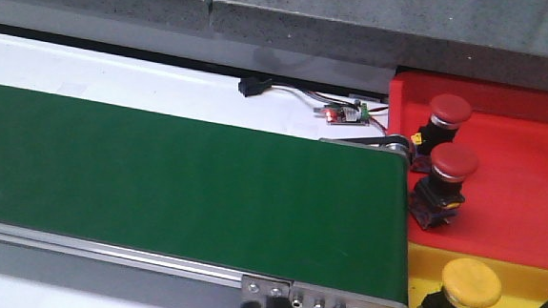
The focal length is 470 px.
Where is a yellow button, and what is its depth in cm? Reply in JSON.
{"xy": [470, 281], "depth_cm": 30.7}
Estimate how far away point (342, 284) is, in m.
0.31
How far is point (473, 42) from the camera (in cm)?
48.5
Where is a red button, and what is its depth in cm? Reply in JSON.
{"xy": [449, 107], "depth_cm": 42.8}
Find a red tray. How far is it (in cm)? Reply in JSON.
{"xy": [513, 219], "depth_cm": 44.2}
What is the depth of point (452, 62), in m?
0.50
